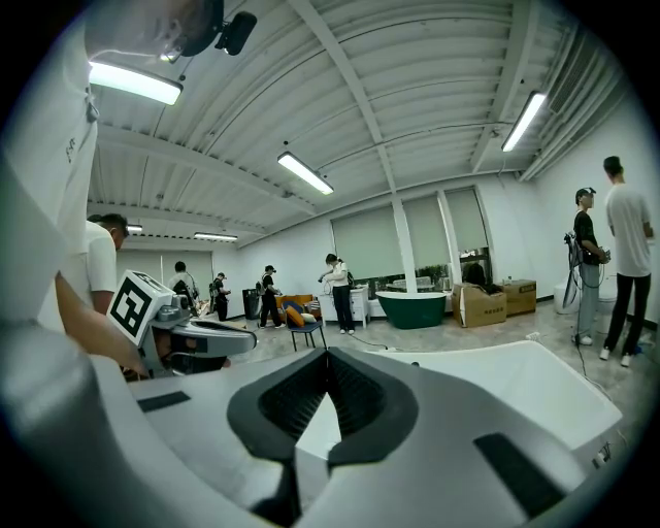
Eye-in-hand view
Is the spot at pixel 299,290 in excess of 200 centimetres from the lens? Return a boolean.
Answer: true
